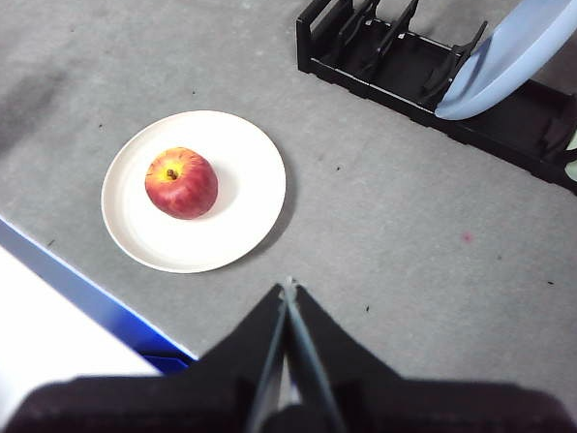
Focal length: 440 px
How much more distant from the viewpoint is the black plate rack @ 401,65 than the blue plate @ 516,51? Use inches. Tell me briefly.

Approximately 6.5 inches.

How far is the red apple @ 181,182 from me, looking through this camera? Use inches. Tell me briefly.

About 17.0 inches from the camera.

What's the depth of the cream yellow plate @ 242,201 in this frame? Use inches. Tell me briefly.

Depth: 19.3 inches.

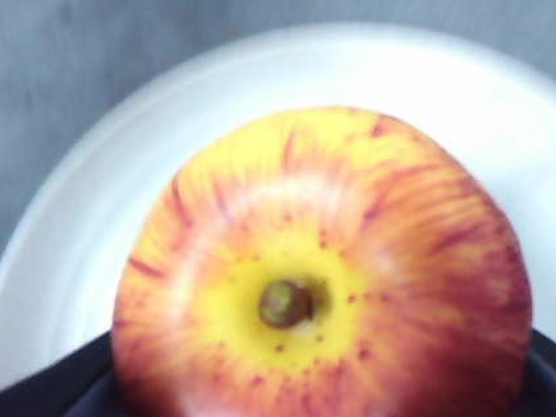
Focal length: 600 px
How much more distant from the viewpoint is the spot at 49,31 than the spot at 393,334? Use inches. Tell me briefly.

Approximately 5.9 inches.

How far is the apple @ 319,307 from me, looking through this camera? Use inches. Tell me briefly.

About 3.5 inches from the camera.

What's the depth of the spot at 466,219 in this frame? Use inches. Tell me briefly.

Depth: 3.5 inches.

